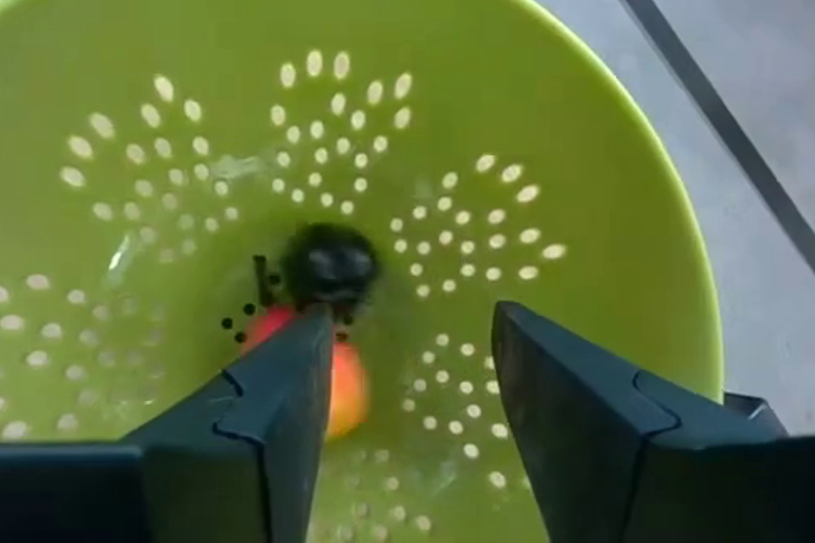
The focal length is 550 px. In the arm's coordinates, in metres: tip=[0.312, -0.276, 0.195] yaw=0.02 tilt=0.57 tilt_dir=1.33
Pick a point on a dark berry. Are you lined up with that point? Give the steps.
Dark berry: pixel (329, 264)
Spot straight below the gripper: (380, 339)
Gap right in the picture: about -0.016 m
Gap up in the picture: about 0.020 m
Picture right, in the arm's axes = (cos(yaw), sin(yaw)) = (cos(0.02), sin(0.02)) = (1.000, 0.020)
Picture up, in the arm's axes = (-sin(yaw), cos(yaw)) = (-0.020, 1.000)
Move = gap right * picture right + gap up * picture up = -0.016 * (1.000, 0.020) + 0.020 * (-0.020, 1.000) = (-0.016, 0.020) m
New position = tip + move = (0.312, -0.276) + (-0.016, 0.020) = (0.296, -0.256) m
Distance to move = sqrt((-0.016)^2 + 0.020^2) = 0.026 m
Lined up (within 0.02 m)? 0.026 >= 0.02, so no
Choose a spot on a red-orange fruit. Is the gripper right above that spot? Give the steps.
Red-orange fruit: pixel (346, 391)
Spot straight below the gripper: (380, 339)
Gap right in the picture: about -0.010 m
Gap up in the picture: about -0.014 m
Picture right, in the arm's axes = (cos(yaw), sin(yaw)) = (cos(0.02), sin(0.02)) = (1.000, 0.020)
Picture up, in the arm's axes = (-sin(yaw), cos(yaw)) = (-0.020, 1.000)
Move = gap right * picture right + gap up * picture up = -0.010 * (1.000, 0.020) + (-0.014) * (-0.020, 1.000) = (-0.010, -0.014) m
New position = tip + move = (0.312, -0.276) + (-0.010, -0.014) = (0.302, -0.290) m
Distance to move = sqrt((-0.010)^2 + (-0.014)^2) = 0.017 m
Lined up (within 0.02 m)? 0.017 < 0.02, so yes
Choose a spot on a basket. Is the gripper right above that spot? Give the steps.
Basket: pixel (177, 109)
Spot straight below the gripper: (380, 339)
Gap right in the picture: about -0.054 m
Gap up in the picture: about 0.051 m
Picture right, in the arm's axes = (cos(yaw), sin(yaw)) = (cos(0.02), sin(0.02)) = (1.000, 0.020)
Picture up, in the arm's axes = (-sin(yaw), cos(yaw)) = (-0.020, 1.000)
Move = gap right * picture right + gap up * picture up = -0.054 * (1.000, 0.020) + 0.051 * (-0.020, 1.000) = (-0.055, 0.050) m
New position = tip + move = (0.312, -0.276) + (-0.055, 0.050) = (0.257, -0.226) m
Distance to move = sqrt((-0.055)^2 + 0.050^2) = 0.074 m
Lined up (within 0.02 m)? 0.074 >= 0.02, so no
